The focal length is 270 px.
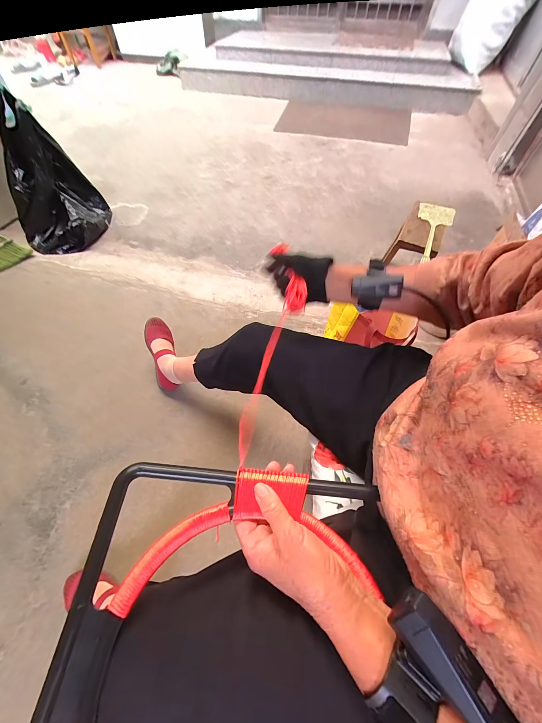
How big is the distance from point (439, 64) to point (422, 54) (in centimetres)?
28.9

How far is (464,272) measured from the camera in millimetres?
374

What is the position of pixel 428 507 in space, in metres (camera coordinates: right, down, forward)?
(0.138, 0.129, 0.234)

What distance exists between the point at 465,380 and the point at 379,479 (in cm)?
12.9

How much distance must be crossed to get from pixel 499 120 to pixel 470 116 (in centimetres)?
18.5

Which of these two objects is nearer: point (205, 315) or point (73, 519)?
point (73, 519)

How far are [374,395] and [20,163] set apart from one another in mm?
1813

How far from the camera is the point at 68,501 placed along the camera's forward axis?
71.2 cm

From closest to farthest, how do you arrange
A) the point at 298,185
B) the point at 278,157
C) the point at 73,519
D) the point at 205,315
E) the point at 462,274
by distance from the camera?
the point at 462,274, the point at 73,519, the point at 205,315, the point at 298,185, the point at 278,157

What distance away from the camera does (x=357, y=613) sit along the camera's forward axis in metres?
0.21

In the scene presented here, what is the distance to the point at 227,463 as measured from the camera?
2.629 ft

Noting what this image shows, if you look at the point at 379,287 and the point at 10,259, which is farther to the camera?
the point at 10,259

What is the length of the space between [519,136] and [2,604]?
291.8cm

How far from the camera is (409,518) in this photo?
0.24 m

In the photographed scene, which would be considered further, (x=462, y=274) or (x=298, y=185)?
(x=298, y=185)

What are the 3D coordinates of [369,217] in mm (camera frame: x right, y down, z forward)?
(538, -784, 1515)

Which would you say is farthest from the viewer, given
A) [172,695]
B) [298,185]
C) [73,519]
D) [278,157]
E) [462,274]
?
[278,157]

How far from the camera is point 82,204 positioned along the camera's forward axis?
1.45 m

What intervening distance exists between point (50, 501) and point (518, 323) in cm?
102.9

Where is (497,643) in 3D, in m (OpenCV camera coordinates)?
(0.134, 0.168, 0.156)

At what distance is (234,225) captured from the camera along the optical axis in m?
1.54

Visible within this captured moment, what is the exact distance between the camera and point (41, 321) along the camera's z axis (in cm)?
104.9

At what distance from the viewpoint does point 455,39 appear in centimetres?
167.0
